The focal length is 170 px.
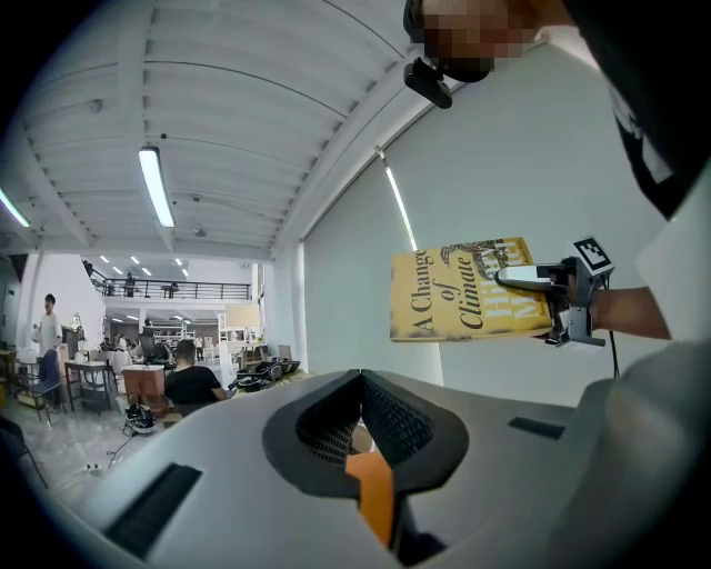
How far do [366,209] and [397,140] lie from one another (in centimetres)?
63.6

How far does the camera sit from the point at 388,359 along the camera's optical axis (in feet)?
3.743

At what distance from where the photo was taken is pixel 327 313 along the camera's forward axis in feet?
5.775

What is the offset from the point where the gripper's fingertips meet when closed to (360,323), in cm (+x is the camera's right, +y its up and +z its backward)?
(1.2, -27.3, -125.4)

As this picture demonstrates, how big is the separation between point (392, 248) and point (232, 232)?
103.77 inches

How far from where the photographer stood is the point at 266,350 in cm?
320.9

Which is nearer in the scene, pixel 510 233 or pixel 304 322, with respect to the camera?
pixel 510 233

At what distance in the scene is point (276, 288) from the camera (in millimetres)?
2832

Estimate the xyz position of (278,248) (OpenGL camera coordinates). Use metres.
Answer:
(-1.385, 0.627, -2.738)

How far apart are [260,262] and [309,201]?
1.827 meters

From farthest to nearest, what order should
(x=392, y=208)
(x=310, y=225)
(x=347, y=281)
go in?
(x=310, y=225)
(x=347, y=281)
(x=392, y=208)

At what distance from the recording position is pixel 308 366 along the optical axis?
205.4 cm

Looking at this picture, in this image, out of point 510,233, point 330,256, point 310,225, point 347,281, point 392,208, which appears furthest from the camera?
point 310,225

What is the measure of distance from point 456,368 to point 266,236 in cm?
308.4

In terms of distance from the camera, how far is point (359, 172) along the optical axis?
1415mm

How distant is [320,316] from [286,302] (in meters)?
0.767

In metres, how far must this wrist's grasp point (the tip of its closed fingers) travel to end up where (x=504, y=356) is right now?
0.872

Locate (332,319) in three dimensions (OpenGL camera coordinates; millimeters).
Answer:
(-256, -356, -1674)

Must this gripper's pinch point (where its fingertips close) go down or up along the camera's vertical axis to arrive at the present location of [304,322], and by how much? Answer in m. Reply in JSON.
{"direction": "down", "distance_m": 0.456}

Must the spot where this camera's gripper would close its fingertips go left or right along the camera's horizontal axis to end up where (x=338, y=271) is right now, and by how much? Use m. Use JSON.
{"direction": "left", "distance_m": 0.201}

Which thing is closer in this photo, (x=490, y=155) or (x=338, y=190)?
(x=490, y=155)

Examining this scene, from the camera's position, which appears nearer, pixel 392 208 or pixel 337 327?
pixel 392 208

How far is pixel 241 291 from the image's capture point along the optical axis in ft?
15.100

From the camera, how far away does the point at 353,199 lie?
4.921 feet

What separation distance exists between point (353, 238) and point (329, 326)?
3.024 ft

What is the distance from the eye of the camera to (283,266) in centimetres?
248.7

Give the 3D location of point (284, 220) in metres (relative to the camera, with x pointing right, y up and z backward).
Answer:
(-1.084, 0.948, -2.300)
